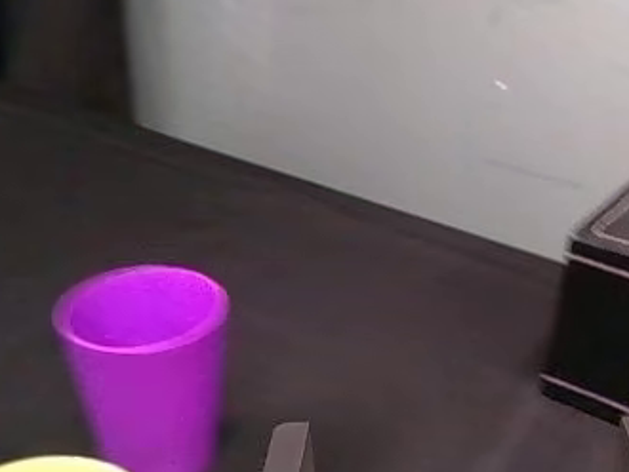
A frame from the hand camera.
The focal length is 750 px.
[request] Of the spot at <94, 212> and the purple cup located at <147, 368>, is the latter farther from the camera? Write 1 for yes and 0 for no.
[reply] 0
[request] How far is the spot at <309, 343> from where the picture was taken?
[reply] 434 mm
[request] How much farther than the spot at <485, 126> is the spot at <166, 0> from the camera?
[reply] 264 mm
